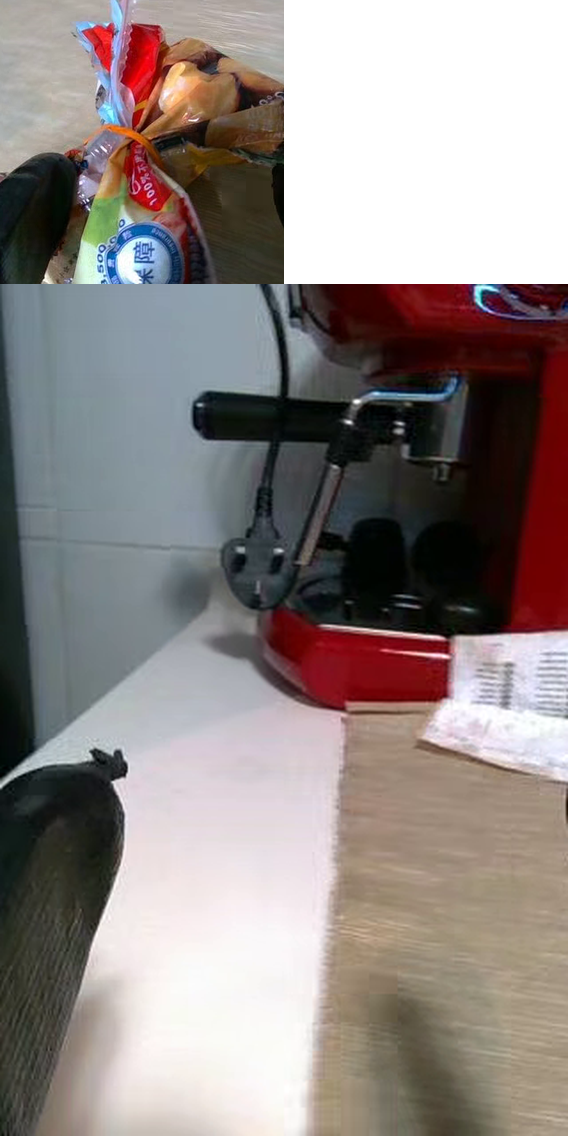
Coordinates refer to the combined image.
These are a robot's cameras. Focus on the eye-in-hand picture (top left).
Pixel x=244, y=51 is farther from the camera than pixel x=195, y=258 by 3.5 inches.
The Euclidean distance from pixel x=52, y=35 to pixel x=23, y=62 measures 1.0 inches.
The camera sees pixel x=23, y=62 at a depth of 7.2 inches.
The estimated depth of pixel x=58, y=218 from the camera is 3.5 inches.
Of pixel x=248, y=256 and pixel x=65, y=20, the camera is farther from pixel x=65, y=20.
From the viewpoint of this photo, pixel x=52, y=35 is 7.6 inches away.
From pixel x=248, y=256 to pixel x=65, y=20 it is 6.9 inches.
